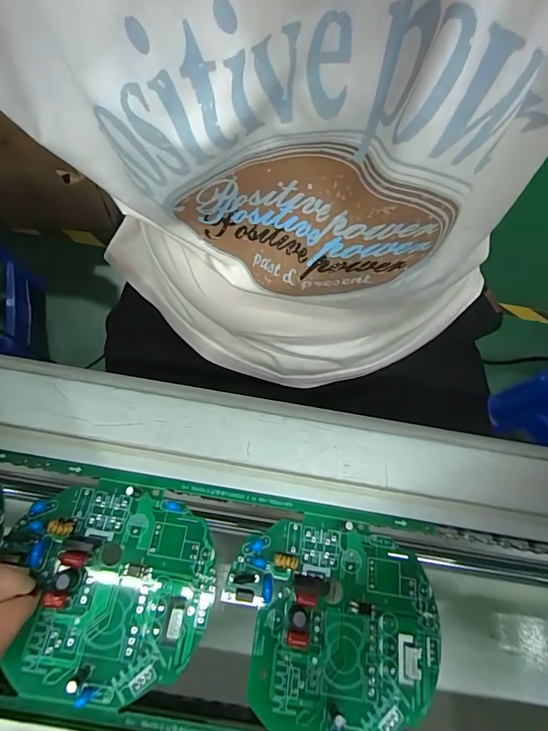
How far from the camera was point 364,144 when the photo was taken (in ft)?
0.557

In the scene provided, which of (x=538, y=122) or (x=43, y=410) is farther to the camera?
(x=43, y=410)

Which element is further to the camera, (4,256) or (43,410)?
(4,256)

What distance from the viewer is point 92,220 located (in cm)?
108.5

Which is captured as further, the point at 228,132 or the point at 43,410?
the point at 43,410

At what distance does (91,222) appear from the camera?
3.571 feet

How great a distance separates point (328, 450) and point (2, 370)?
7.04 inches

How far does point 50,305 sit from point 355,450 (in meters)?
1.086

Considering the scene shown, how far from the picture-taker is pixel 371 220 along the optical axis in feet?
0.589

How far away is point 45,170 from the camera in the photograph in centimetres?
94.8

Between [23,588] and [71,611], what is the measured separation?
0.082 feet

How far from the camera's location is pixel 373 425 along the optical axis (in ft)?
0.710

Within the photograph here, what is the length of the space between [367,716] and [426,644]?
0.039 metres

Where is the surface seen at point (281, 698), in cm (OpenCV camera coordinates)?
(0.3, 14.0, 18.0)

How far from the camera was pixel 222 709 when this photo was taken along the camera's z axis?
20.0cm

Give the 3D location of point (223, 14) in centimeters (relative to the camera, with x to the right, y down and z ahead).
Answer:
(-2.0, -13.7, 14.4)

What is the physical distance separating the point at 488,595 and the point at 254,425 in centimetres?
26.2

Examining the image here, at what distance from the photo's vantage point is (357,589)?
0.198m

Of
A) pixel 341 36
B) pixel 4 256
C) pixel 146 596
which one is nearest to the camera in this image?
pixel 341 36

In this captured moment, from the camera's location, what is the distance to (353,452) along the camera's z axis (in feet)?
0.694

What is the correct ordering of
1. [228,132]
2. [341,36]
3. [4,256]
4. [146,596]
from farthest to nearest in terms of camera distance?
[4,256] → [146,596] → [228,132] → [341,36]

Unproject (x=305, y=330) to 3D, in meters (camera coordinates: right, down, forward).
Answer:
(0.024, -0.029, 0.306)

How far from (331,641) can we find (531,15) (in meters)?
0.247
